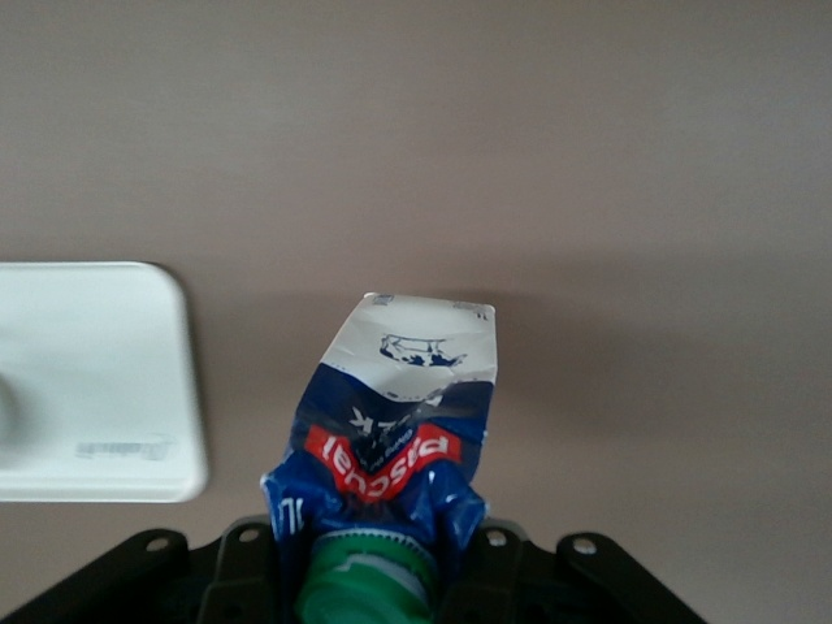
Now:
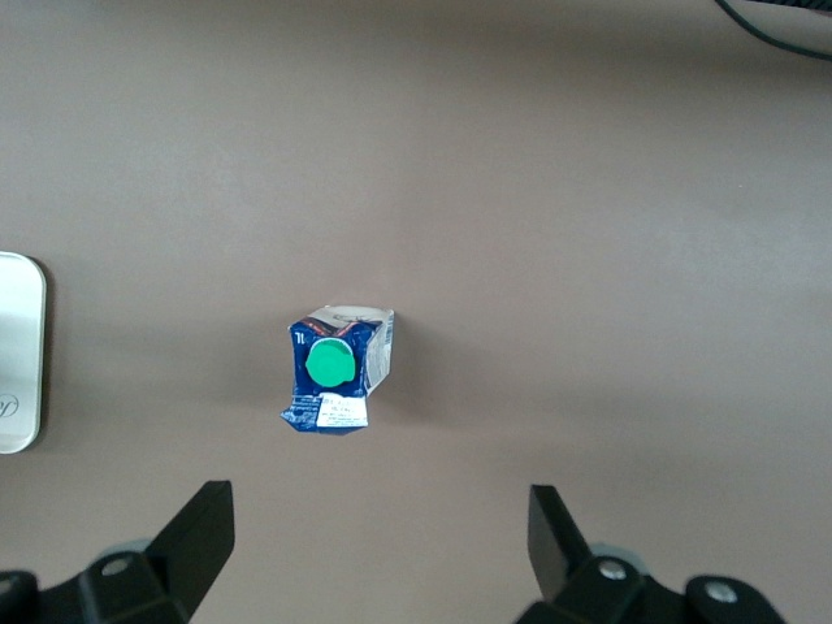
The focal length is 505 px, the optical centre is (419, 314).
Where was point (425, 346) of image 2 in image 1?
[688, 317]
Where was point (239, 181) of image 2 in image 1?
[419, 118]
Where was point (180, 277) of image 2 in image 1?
[350, 264]
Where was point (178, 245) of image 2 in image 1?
[343, 220]
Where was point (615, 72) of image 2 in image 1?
out of view
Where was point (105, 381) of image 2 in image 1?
[272, 405]
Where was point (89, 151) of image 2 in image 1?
[201, 103]
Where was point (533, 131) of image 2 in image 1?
out of view
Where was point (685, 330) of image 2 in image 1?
out of view
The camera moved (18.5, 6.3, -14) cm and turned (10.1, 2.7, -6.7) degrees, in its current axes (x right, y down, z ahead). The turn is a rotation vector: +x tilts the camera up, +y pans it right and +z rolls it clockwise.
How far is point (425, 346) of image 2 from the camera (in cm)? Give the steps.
Same point in image 1: (688, 317)
Lens distortion: small
With the camera's turn undone = (688, 317) rotated by (-10.1, -2.7, 6.7) degrees = (656, 436)
Parallax in x = 656 - 425 = 231 px
Pixels from centre = 656 - 419 = 237 px
Depth = (focal length × move right - pixels from centre × move ahead) / parallax = (505 × 18.5 - 237 × (-14)) / 231 = (9342.5 - (-3318)) / 231 = 12660.5 / 231 = 54.8 cm
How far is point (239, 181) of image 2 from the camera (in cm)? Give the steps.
Same point in image 1: (419, 118)
Lens distortion: small
With the camera's turn undone = (419, 118) rotated by (-10.1, -2.7, 6.7) degrees = (412, 215)
Parallax in x = 412 - 239 = 173 px
Pixels from centre = 412 - 419 = -7 px
Depth = (focal length × move right - pixels from centre × move ahead) / parallax = (505 × 18.5 - (-7) × (-14)) / 173 = (9342.5 - 98) / 173 = 9244.5 / 173 = 53.4 cm
